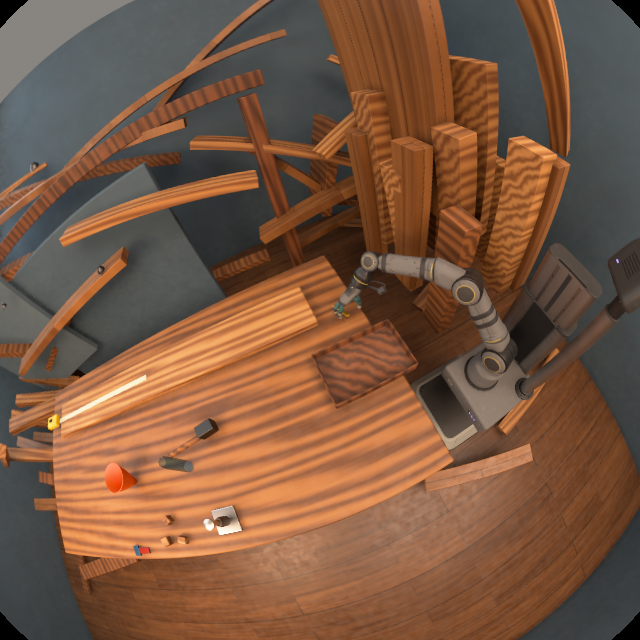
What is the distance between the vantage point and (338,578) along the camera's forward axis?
36.21 inches

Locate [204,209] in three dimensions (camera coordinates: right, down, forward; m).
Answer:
(-0.997, -0.954, 1.966)

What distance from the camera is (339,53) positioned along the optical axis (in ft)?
2.173

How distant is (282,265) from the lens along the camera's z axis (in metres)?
2.253

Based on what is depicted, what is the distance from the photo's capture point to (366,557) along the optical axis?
97.6 cm

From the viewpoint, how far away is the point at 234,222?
2193 millimetres

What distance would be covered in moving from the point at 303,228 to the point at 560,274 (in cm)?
231.3

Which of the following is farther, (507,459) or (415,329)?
(415,329)

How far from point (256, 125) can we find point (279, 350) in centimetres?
108.7

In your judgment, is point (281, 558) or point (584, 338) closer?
point (584, 338)

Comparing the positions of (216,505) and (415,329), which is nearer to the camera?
(216,505)

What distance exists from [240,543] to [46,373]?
2130 millimetres

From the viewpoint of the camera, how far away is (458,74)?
472 millimetres

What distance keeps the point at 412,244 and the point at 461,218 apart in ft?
0.907

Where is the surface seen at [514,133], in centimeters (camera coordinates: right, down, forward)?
(131.0, -125.6, 108.5)

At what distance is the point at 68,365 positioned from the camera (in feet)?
4.421

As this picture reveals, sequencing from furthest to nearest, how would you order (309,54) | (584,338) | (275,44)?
(309,54) > (275,44) > (584,338)

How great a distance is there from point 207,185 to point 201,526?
4.189 feet

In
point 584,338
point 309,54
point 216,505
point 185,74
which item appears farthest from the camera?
point 309,54

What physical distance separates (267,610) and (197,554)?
94.5 centimetres

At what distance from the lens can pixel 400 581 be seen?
0.851 metres

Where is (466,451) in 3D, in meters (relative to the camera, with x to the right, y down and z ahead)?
(0.843, 0.757, 1.206)

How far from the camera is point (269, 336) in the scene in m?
0.955
